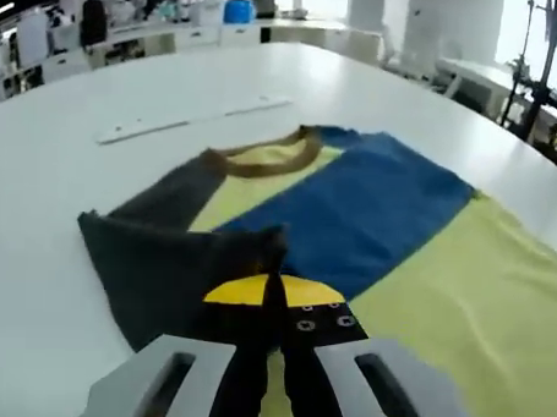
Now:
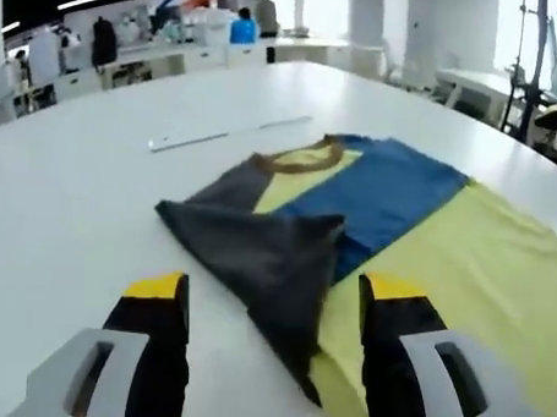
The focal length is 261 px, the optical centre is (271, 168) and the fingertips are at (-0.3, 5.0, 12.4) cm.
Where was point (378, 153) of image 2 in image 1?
[365, 152]
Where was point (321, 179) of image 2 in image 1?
[285, 185]
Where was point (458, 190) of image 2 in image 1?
[462, 205]
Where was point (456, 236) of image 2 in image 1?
[455, 269]
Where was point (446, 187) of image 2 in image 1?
[447, 202]
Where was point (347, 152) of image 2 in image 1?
[325, 149]
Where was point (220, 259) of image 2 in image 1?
[127, 297]
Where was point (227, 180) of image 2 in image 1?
[166, 185]
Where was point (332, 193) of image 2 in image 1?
[296, 205]
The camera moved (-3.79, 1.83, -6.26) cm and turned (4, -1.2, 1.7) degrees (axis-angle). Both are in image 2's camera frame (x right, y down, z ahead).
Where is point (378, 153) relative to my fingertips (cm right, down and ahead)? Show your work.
Same point in image 1: (365, 152)
Lens distortion: small
Corrected for the turn = (365, 152) rotated by (-4, 1.2, -1.7) degrees = (371, 167)
Parallax in y = 167 - 153 = 14 px
Pixels from centre = 167 - 168 = -1 px
Depth = (focal length × move down - pixels from centre × move ahead) / parallax = (261 × 1.83 - (-1) × (-6.26)) / 14 = (477.63 - 6.26) / 14 = 471.37 / 14 = 33.7 cm
Right of the camera ≈ 14.7 cm
Down from the camera ≈ -2.0 cm
From the fingertips = (right, down, depth) - fingertips = (14.7, -2.0, 33.7) - (-0.3, 5.0, 12.4) = (15.0, -7.0, 21.3) cm
Between the fingers? no
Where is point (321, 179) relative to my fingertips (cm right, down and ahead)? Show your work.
Same point in image 1: (285, 185)
Lens distortion: small
Corrected for the turn = (285, 185) rotated by (-4, 1.2, -1.7) degrees = (291, 203)
Parallax in x = 291 - 321 = -30 px
Pixels from centre = 291 - 271 = 20 px
Depth = (focal length × move right - pixels from centre × move ahead) / parallax = (261 × (-3.79) - 20 × (-6.26)) / (-30) = (-989.19 - (-125.2)) / (-30) = -863.99 / (-30) = 28.8 cm
Right of the camera = (x - centre x) × depth / focal length = (321 - 271) × 28.8 / 261 = 5.5 cm
Down from the camera = (y - centre y) × depth / focal length = (179 - 168) × 28.8 / 261 = 1.2 cm
From the fingertips = (right, down, depth) - fingertips = (5.5, 1.2, 28.8) - (-0.3, 5.0, 12.4) = (5.8, -3.8, 16.4) cm
Between the fingers? no
